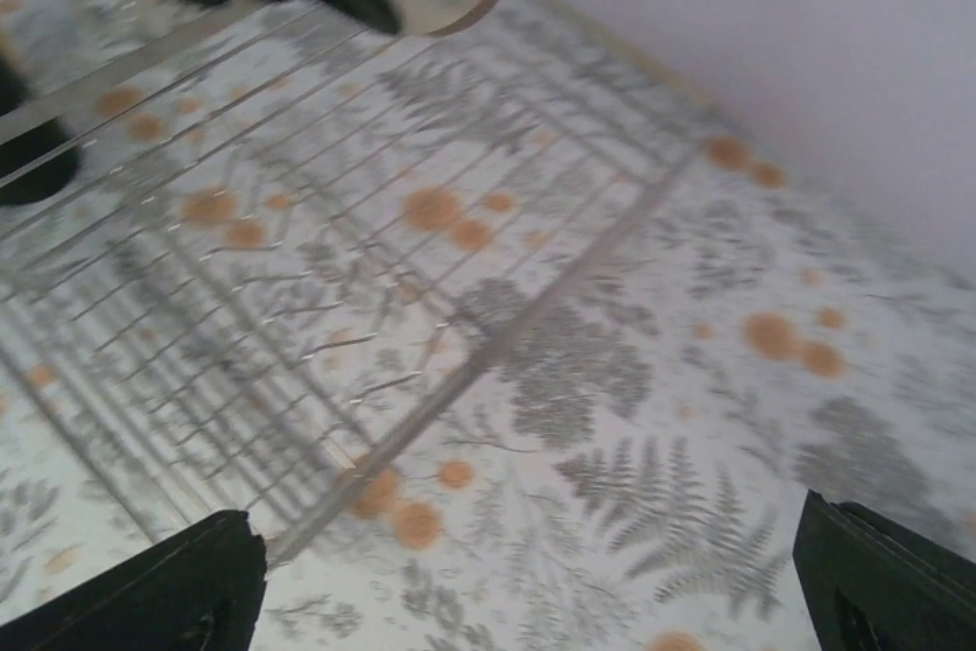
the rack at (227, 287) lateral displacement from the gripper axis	23.1 centimetres to the left
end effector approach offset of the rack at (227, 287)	32.1 centimetres
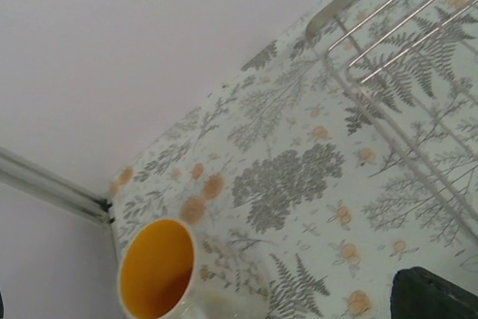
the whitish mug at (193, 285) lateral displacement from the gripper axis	0.2 centimetres to the right
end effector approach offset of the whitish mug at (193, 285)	16.5 centimetres
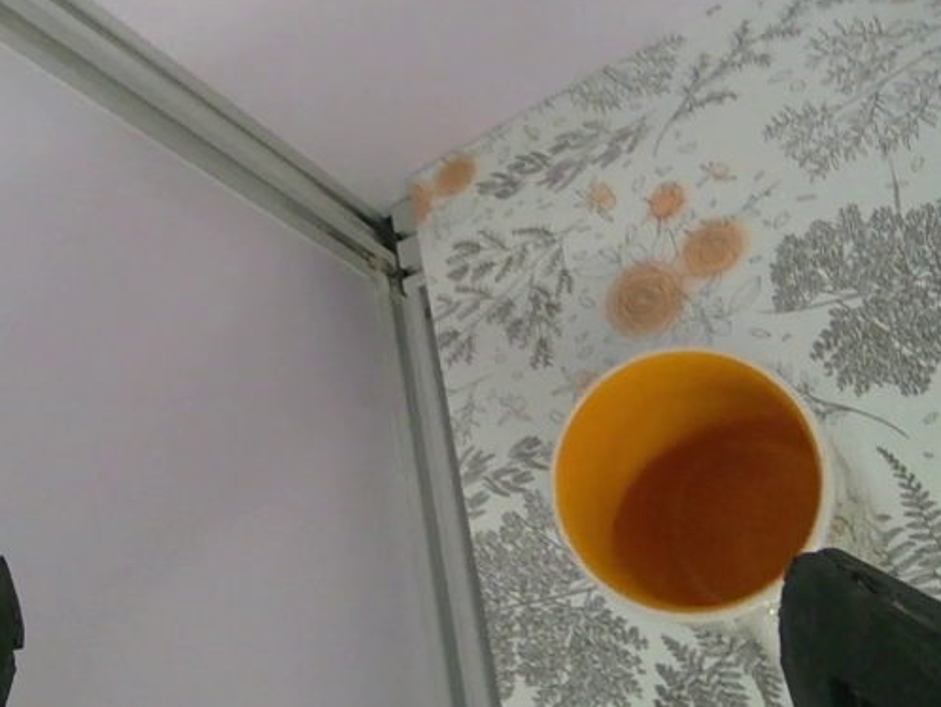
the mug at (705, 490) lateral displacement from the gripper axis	13.4 centimetres to the right
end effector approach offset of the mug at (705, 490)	21.0 centimetres
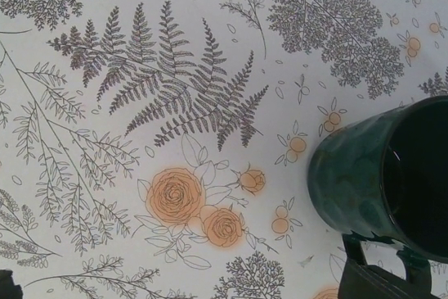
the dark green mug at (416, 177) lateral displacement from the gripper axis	16.5 centimetres to the right
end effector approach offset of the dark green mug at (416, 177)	15.7 centimetres
